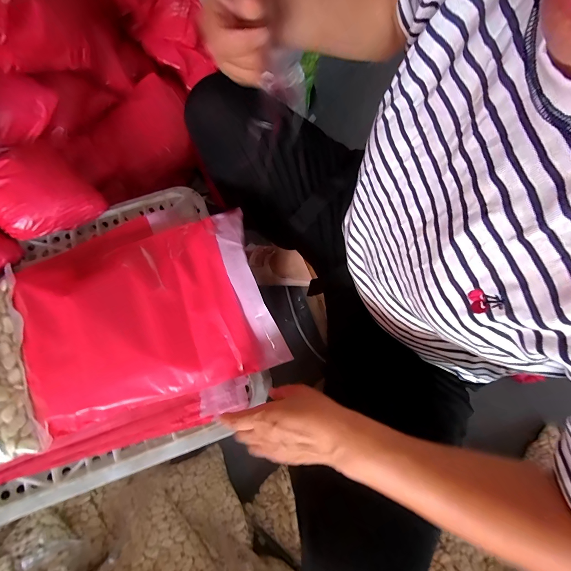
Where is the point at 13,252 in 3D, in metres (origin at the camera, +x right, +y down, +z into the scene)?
(-0.424, -0.051, 0.466)

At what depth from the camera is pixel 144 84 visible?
65.6 cm

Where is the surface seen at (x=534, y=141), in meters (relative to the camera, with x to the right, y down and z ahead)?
(0.132, -0.077, 0.163)

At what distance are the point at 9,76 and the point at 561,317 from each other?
69.6cm

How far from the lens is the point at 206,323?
39.0 centimetres

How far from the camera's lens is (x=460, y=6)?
0.643ft

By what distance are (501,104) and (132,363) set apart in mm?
416

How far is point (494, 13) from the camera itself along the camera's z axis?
17.8 cm

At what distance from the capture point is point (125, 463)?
1.329ft

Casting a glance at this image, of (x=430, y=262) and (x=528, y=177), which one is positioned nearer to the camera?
(x=528, y=177)

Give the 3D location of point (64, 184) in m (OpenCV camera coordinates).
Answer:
(-0.356, -0.162, 0.484)

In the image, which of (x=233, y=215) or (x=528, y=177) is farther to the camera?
(x=233, y=215)

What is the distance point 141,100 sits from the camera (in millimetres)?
654

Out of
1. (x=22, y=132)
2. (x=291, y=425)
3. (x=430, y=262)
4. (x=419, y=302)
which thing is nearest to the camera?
(x=430, y=262)

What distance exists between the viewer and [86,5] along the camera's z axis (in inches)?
22.48

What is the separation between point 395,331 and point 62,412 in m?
0.413

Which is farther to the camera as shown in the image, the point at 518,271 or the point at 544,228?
the point at 518,271

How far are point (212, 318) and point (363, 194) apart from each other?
237 millimetres

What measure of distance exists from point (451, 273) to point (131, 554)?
0.680 meters

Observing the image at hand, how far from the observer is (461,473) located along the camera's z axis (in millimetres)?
257

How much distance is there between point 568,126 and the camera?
0.485 ft

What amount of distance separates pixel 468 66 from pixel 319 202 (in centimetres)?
27.5

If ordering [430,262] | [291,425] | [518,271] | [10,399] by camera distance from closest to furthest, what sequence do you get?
1. [518,271]
2. [430,262]
3. [291,425]
4. [10,399]
